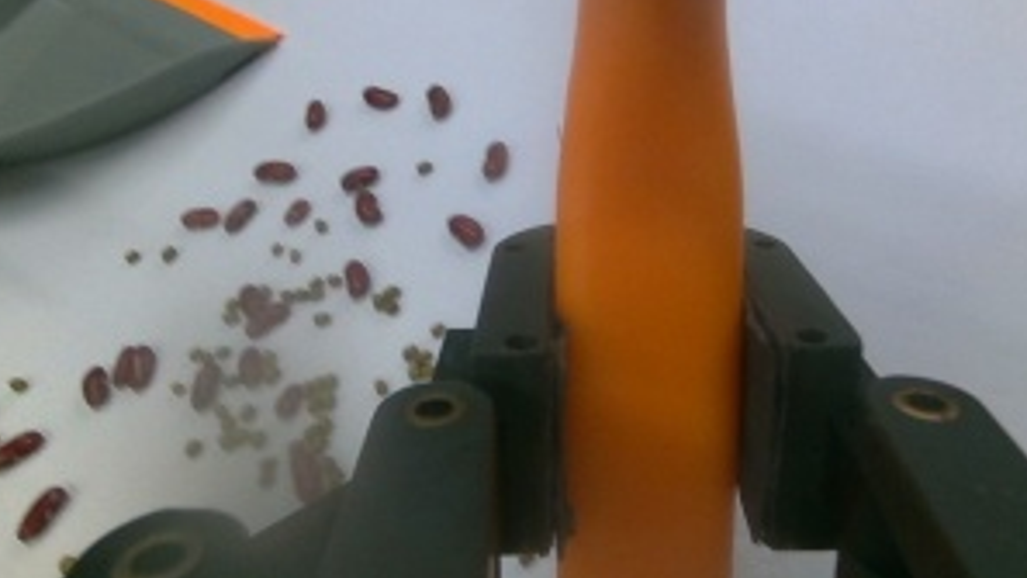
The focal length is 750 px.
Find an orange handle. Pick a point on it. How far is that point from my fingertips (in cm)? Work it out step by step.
Where the fingertips would meet: at (625, 284), depth ≈ 11.2 cm
Orange handle: at (651, 150), depth ≈ 8.0 cm
Forward = object depth − fingertip depth = 8.0 − 11.2 = -3.2 cm
Right of the fingertips ≈ 0.0 cm
Down from the fingertips ≈ -1.6 cm
Distance = √(forward² + right² + down²) = √((-3.2)² + 0.0² + (-1.6)²) = 3.6 cm
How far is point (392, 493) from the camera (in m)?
0.059
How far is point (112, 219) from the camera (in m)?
0.304
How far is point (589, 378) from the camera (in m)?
0.084
